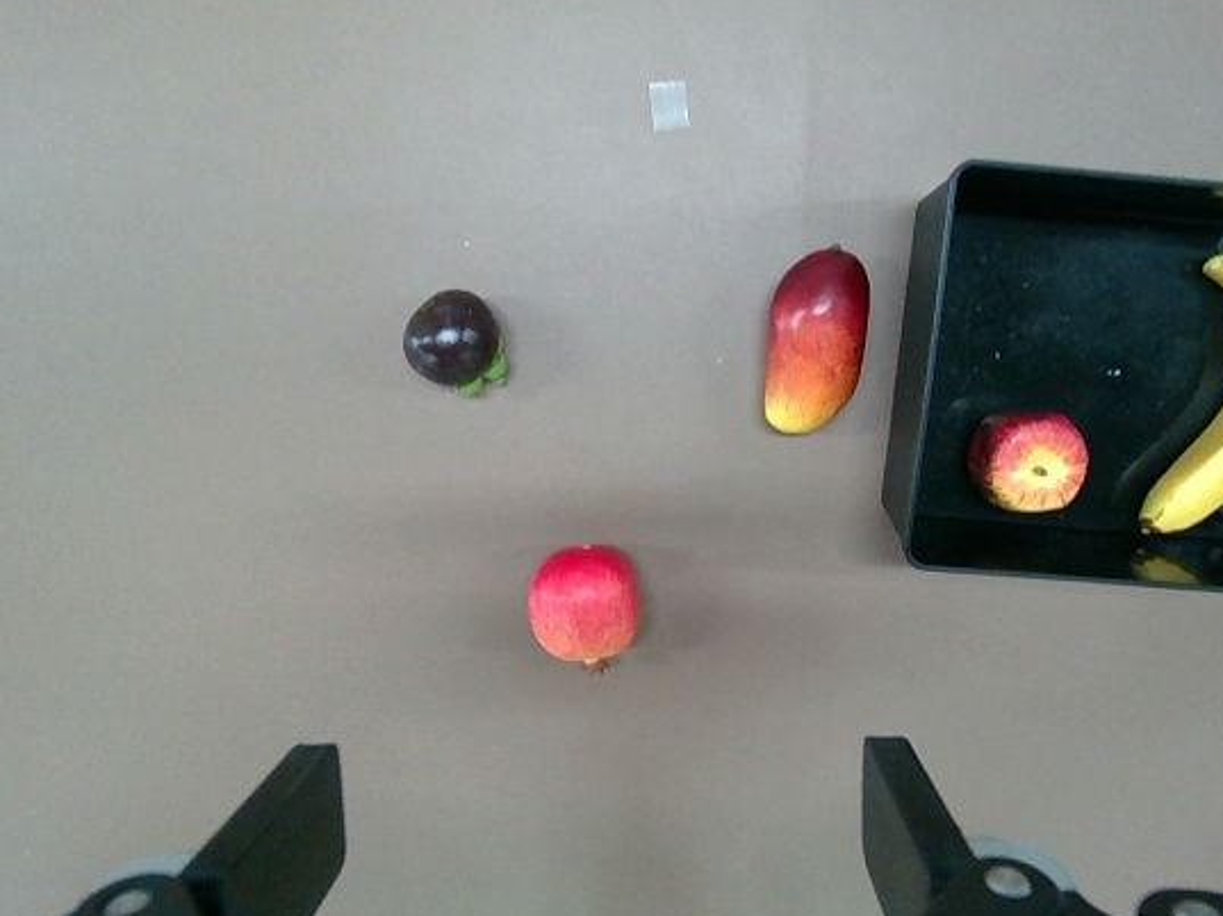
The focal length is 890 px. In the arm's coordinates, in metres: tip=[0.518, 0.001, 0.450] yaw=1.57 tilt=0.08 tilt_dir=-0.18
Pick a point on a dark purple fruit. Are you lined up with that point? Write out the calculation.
Dark purple fruit: pixel (452, 338)
Where the gripper would land: (657, 409)
Error right in the picture ~ -0.126 m
Error up in the picture ~ 0.056 m
Picture right, in the arm's axes = (cos(yaw), sin(yaw)) = (cos(1.57), sin(1.57)) = (0.001, 1.000)
Picture up, in the arm's axes = (-sin(yaw), cos(yaw)) = (-1.000, 0.001)
Move = error right * picture right + error up * picture up = -0.126 * (0.001, 1.000) + 0.056 * (-1.000, 0.001) = (-0.056, -0.126) m
Goal = tip + move = (0.518, 0.001) + (-0.056, -0.126) = (0.462, -0.125) m
Distance to move = sqrt((-0.056)**2 + (-0.126)**2) = 0.138 m
Lined up (within 0.02 m)? 0.138 >= 0.02, so no
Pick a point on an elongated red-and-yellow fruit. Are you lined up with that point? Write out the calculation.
Elongated red-and-yellow fruit: pixel (821, 301)
Where the gripper would land: (657, 409)
Error right in the picture ~ 0.104 m
Error up in the picture ~ 0.073 m
Picture right, in the arm's axes = (cos(yaw), sin(yaw)) = (cos(1.57), sin(1.57)) = (0.001, 1.000)
Picture up, in the arm's axes = (-sin(yaw), cos(yaw)) = (-1.000, 0.001)
Move = error right * picture right + error up * picture up = 0.104 * (0.001, 1.000) + 0.073 * (-1.000, 0.001) = (-0.073, 0.104) m
Goal = tip + move = (0.518, 0.001) + (-0.073, 0.104) = (0.445, 0.105) m
Distance to move = sqrt((-0.073)**2 + 0.104**2) = 0.127 m
Lined up (within 0.02 m)? 0.127 >= 0.02, so no
